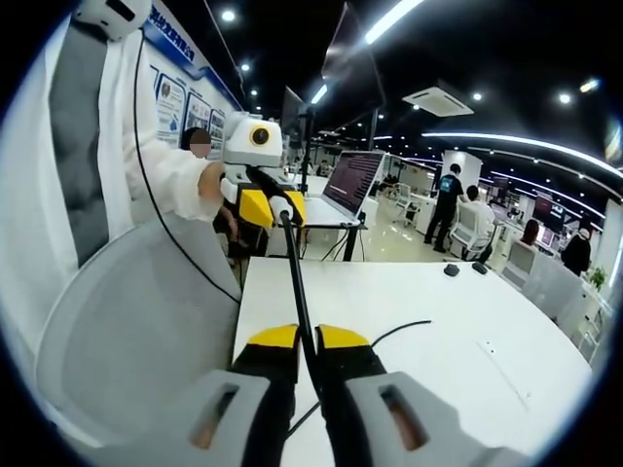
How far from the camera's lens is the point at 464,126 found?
3.036m

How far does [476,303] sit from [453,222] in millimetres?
2988

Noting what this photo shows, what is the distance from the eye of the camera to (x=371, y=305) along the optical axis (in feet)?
1.626

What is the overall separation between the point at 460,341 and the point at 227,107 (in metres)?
4.575

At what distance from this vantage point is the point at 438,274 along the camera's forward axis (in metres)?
0.688

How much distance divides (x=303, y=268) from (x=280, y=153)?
0.423 meters

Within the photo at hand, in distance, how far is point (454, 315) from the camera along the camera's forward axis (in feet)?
1.493

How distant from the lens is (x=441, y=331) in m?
0.399

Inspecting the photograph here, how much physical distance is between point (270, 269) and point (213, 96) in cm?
341.8

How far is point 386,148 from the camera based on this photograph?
498.2 cm

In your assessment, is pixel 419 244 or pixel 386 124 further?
pixel 386 124

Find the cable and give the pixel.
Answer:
(298, 282)

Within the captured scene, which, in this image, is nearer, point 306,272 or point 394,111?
point 306,272

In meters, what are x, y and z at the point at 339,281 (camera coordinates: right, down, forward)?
(0.082, 0.137, 0.583)

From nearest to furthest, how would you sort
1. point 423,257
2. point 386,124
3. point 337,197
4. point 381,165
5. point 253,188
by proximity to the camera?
point 253,188 → point 381,165 → point 337,197 → point 423,257 → point 386,124

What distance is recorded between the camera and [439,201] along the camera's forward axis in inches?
117.92

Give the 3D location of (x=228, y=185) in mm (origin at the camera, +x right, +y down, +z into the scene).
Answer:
(-90, -54, 207)

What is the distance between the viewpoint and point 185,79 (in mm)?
1581
